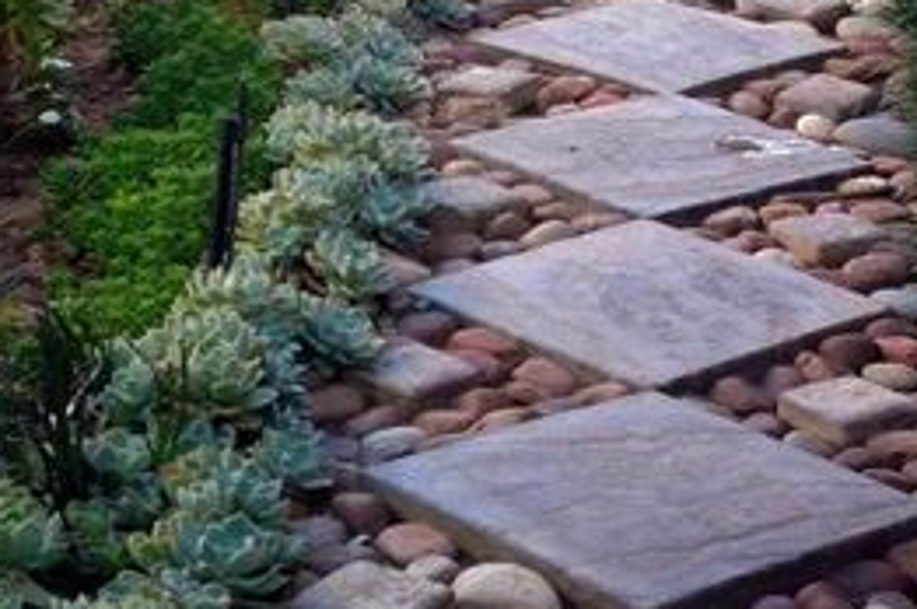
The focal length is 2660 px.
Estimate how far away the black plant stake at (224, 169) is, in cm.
382.2
